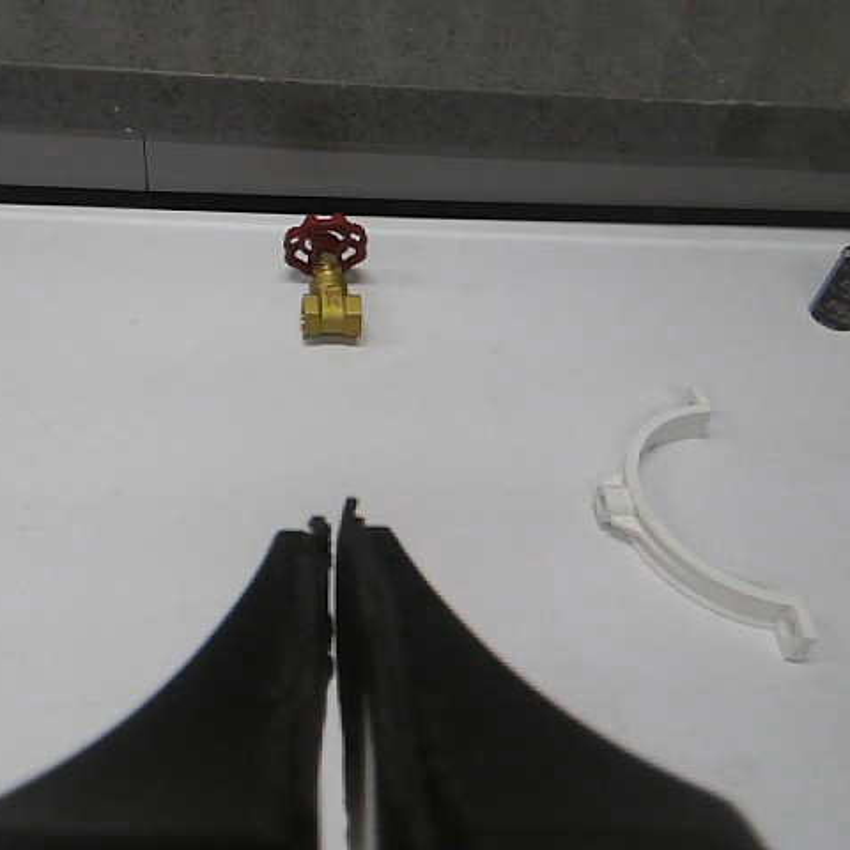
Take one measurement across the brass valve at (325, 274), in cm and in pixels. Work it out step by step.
Real span ≈ 7.4 cm
Opposite edges: (325, 216), (325, 335)
Apparent span = 335 - 216 = 119 px
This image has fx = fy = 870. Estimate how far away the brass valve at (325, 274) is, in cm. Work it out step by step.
Depth = focal length · real span / apparent span = 870 · 7.4 / 119 = 54.1 cm
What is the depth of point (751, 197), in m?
0.620
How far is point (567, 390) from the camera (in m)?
0.494
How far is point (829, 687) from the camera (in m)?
0.371
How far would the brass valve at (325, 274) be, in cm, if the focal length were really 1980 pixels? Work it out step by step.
Depth = focal length · real span / apparent span = 1980 · 7.4 / 119 = 123.1 cm
